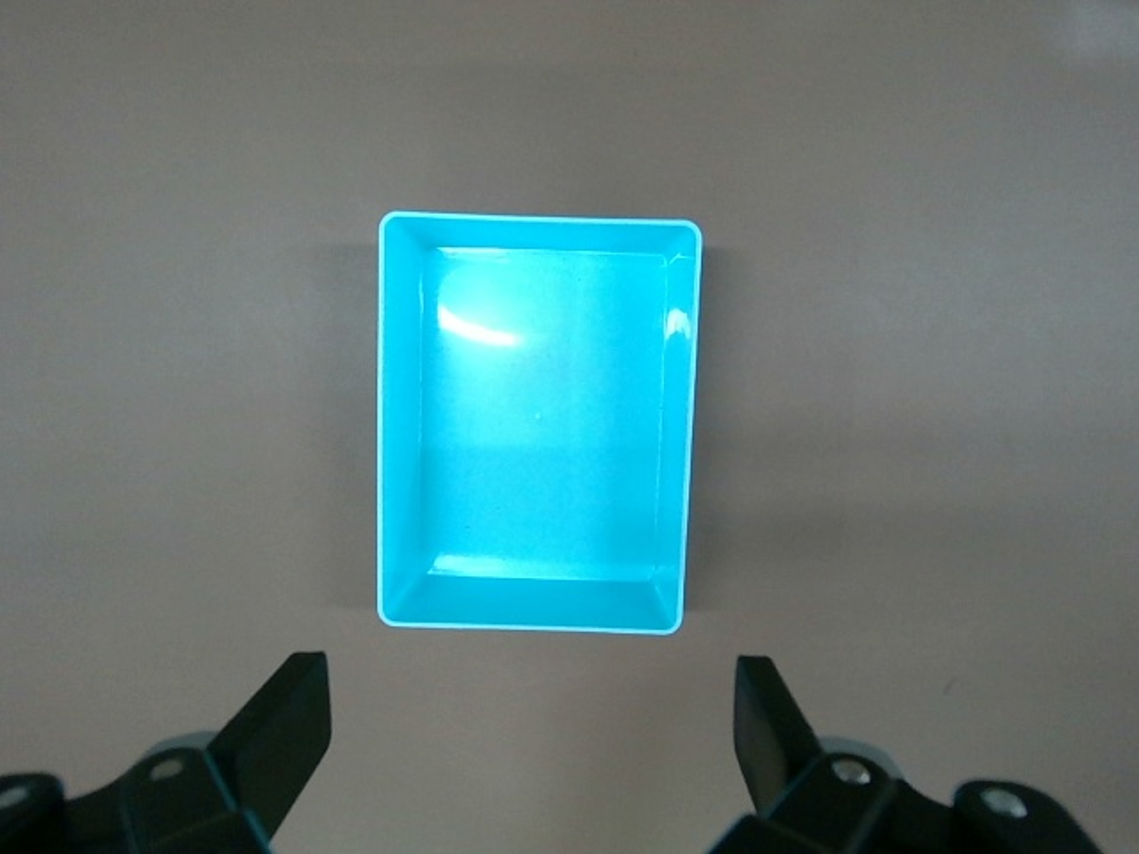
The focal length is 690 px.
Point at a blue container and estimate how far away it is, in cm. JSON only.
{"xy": [540, 337], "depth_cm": 62.0}
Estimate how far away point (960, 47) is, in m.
0.597
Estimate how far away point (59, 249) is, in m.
0.607
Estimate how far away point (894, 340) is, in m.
0.624
